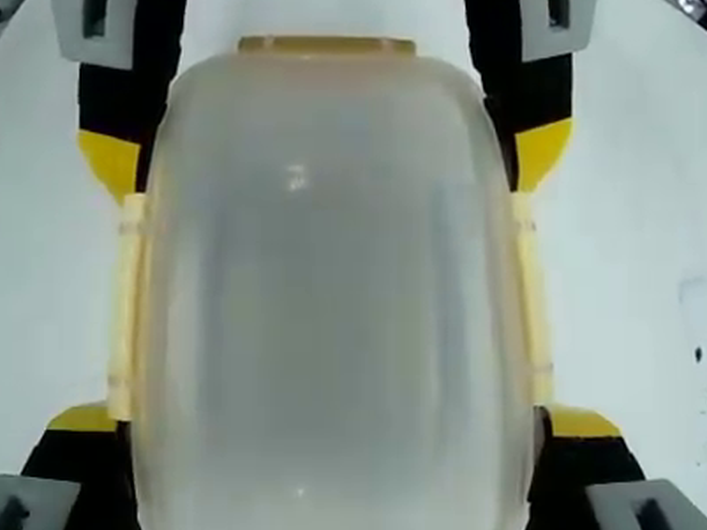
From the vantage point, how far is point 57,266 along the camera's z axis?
14.7 cm

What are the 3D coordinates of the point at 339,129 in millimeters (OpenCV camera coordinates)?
(-5, -51, 134)

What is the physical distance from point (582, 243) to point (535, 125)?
12.5 centimetres

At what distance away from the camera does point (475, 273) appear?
13.1 cm

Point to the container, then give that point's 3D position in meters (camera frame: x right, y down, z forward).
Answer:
[328,326], at (-0.008, 0.020, 0.121)

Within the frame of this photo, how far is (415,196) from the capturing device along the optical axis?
0.436ft

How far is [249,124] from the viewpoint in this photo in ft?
0.424

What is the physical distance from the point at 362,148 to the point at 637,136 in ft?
0.781

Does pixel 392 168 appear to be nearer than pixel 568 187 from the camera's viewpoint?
Yes

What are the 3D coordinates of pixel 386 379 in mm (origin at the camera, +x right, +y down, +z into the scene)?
(11, 38, 120)

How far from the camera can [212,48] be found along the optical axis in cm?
18.9

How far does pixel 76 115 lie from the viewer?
0.170 meters

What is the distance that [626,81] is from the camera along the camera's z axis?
0.763 feet

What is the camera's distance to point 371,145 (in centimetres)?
13.4

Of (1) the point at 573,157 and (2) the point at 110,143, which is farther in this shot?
(1) the point at 573,157

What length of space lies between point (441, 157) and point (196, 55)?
163mm

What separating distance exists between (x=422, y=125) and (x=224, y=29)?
0.512ft
